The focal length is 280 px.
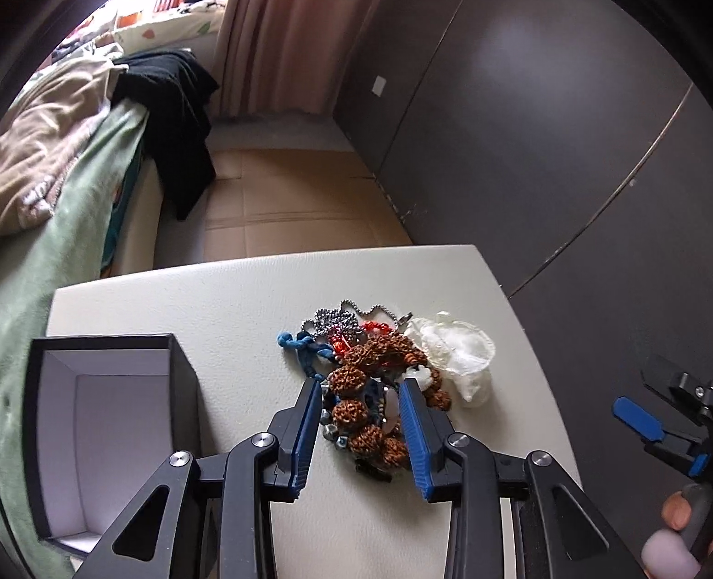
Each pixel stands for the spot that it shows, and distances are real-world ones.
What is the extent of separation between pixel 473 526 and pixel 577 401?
0.650m

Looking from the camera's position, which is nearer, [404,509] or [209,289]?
[404,509]

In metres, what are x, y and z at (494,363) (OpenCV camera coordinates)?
(0.124, 0.064, 0.225)

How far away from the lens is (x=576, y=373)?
1.509 feet

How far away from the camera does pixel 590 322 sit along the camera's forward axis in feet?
1.419

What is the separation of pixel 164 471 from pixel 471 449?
0.295 feet

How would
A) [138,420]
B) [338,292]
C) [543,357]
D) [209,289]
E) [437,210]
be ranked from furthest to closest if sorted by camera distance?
[437,210]
[543,357]
[338,292]
[209,289]
[138,420]

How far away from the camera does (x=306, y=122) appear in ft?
4.418

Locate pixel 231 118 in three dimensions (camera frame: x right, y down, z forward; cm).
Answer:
(-64.3, -90.0, 116.4)

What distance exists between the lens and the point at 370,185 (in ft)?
3.679

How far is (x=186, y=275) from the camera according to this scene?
19.0 cm

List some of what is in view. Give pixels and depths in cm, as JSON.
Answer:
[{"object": "crumpled white pouch", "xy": [458, 357], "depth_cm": 18.7}]

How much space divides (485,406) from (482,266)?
6.16 inches

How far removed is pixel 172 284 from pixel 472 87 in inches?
33.71

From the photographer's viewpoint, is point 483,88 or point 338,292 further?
point 483,88

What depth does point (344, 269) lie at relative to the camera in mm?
237

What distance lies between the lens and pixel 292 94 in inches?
47.43

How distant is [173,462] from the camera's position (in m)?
0.057
